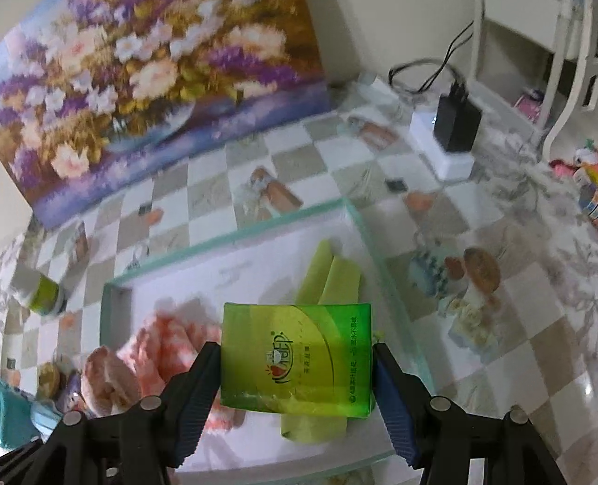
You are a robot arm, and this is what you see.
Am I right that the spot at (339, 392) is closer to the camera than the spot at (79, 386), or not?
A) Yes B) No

A

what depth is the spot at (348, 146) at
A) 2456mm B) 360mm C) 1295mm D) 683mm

B

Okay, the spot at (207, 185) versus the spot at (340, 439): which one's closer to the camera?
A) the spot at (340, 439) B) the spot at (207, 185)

A

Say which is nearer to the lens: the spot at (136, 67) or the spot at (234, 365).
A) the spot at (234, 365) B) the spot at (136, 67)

A

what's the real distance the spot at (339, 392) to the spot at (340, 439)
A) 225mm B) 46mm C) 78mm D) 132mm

D

